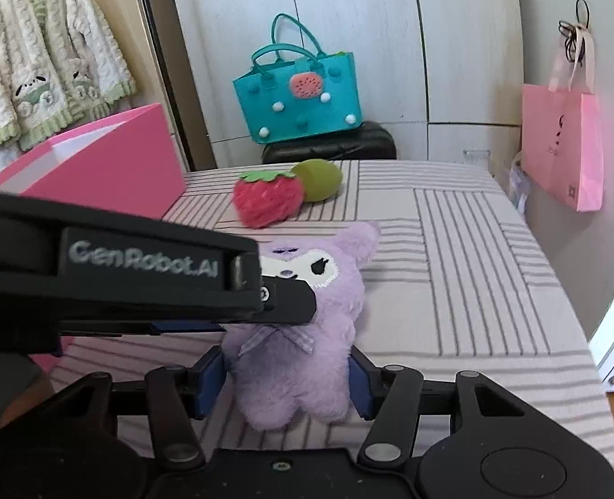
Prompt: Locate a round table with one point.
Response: This photo doesn't show any round table.

Prompt: Locate the pink open box and estimate the distance from the camera (centimeters).
Response: column 119, row 164, 26.5 centimeters

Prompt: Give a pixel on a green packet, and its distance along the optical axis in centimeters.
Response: I don't see any green packet in this image.

Prompt: What's the range from the camera to the spot at column 484, row 496 (centimeters)? Use a full sentence.
Response: Measured from the camera, the spot at column 484, row 496 is 3.8 centimeters away.

Prompt: Using depth, how far is the striped table located at column 460, row 256 from the spot at column 202, row 372 (centimeters)? Use a full sentence.
Response: The striped table located at column 460, row 256 and the spot at column 202, row 372 are 20.0 centimeters apart.

Prompt: Point to the green round plush, then give the depth in centimeters.
Response: column 320, row 180, 29.9 centimeters

Prompt: Where in the image do you see a purple plush doll, and how far from the camera (in centimeters)?
Response: column 309, row 329, 14.3 centimeters

